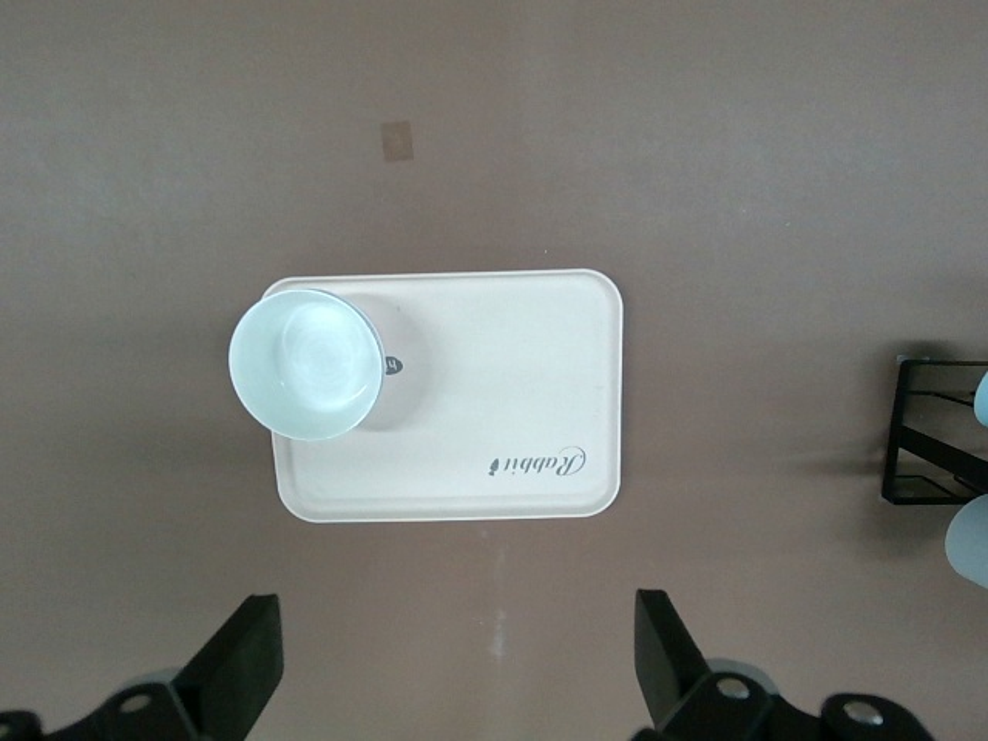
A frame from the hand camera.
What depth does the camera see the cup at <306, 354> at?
19.8 in
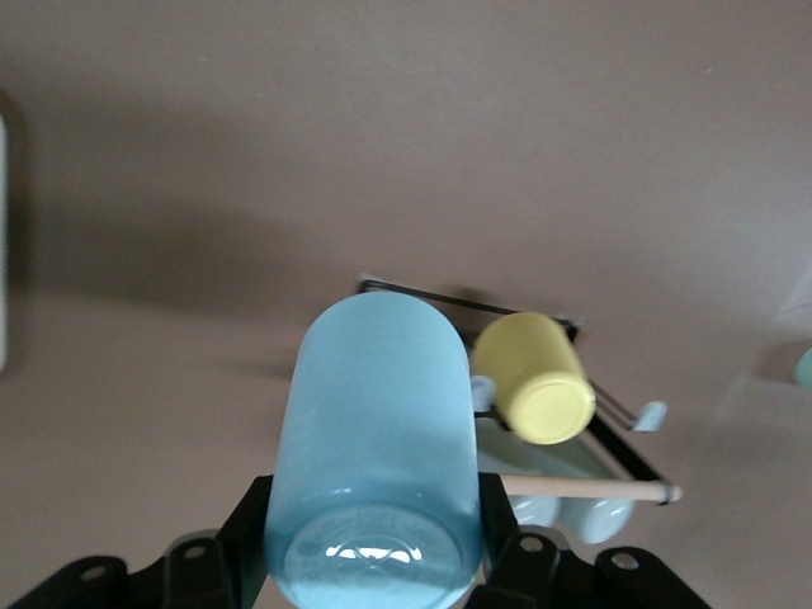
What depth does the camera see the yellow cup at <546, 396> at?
13.8 in
